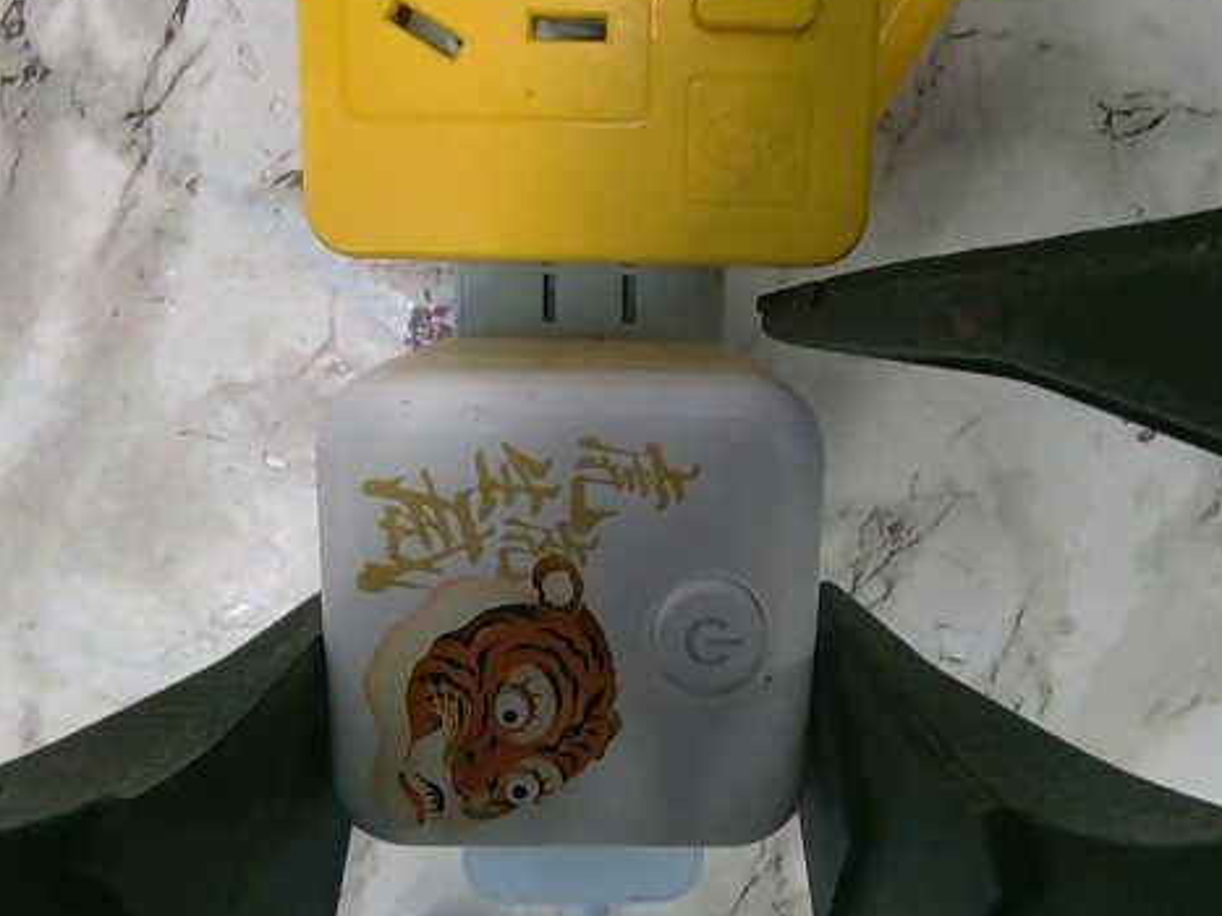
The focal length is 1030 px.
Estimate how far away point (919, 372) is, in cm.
19.8
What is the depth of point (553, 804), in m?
0.119
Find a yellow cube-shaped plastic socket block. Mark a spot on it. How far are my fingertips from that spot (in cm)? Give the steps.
Where the fingertips would meet: pixel (587, 606), depth ≈ 14.9 cm
Yellow cube-shaped plastic socket block: pixel (587, 51), depth ≈ 10.3 cm
Forward = object depth − fingertip depth = 10.3 − 14.9 = -4.6 cm
Right of the fingertips ≈ 0.2 cm
Down from the fingertips ≈ -6.2 cm
Straight-line distance = √(forward² + right² + down²) = √((-4.6)² + 0.2² + (-6.2)²) = 7.7 cm
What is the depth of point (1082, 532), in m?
0.205
